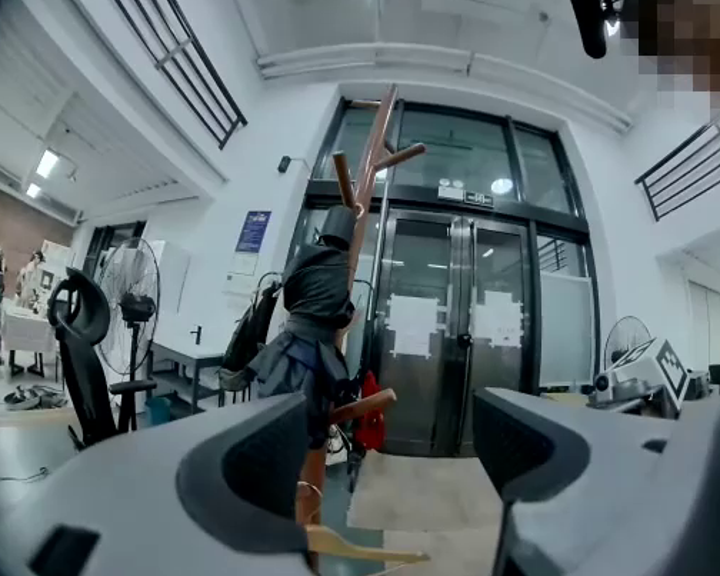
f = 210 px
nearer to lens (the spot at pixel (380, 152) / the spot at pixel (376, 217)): The spot at pixel (380, 152)
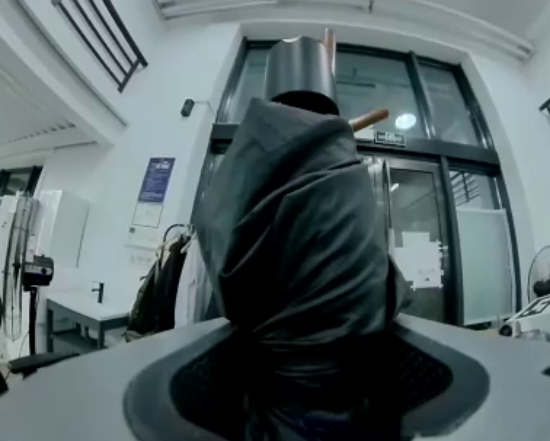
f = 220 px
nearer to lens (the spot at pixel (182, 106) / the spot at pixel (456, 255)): The spot at pixel (456, 255)
